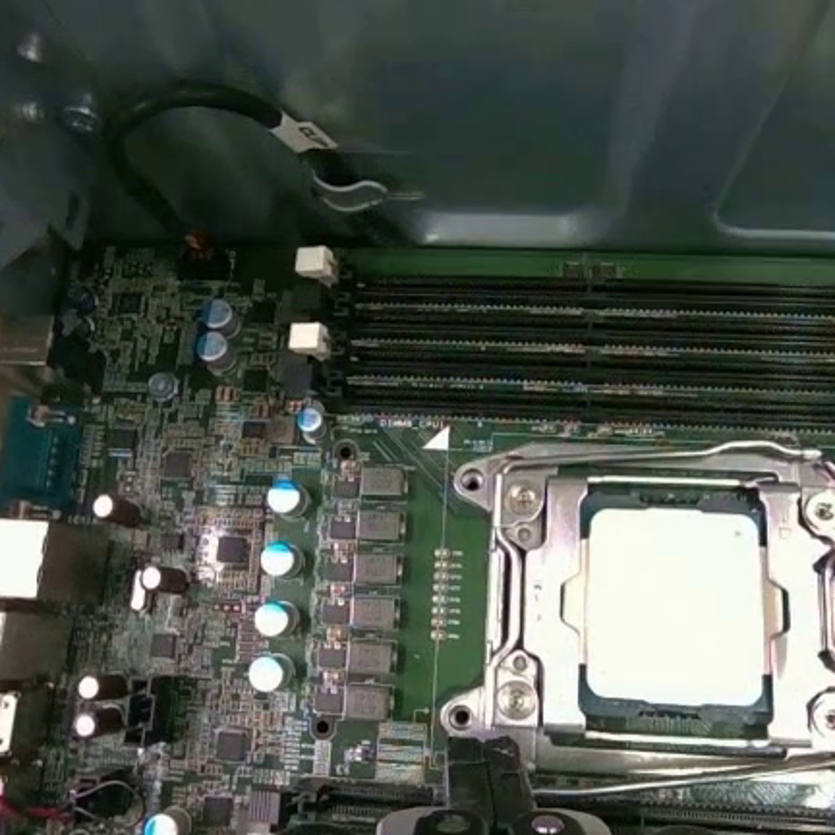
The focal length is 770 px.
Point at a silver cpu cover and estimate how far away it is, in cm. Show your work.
Position in the image: (673, 623)
Endpoints: (669, 451), (672, 772)
Size in pixels = sqrt((672 - 669)^2 + (772 - 451)^2) = 321 px
Actual size ≈ 7.3 cm
Depth = focal length * actual size / size in pixels = 770 * 7.3 / 321 = 17.5 cm
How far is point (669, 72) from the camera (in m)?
0.141
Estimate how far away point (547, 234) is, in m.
0.199
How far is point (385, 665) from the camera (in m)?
0.174
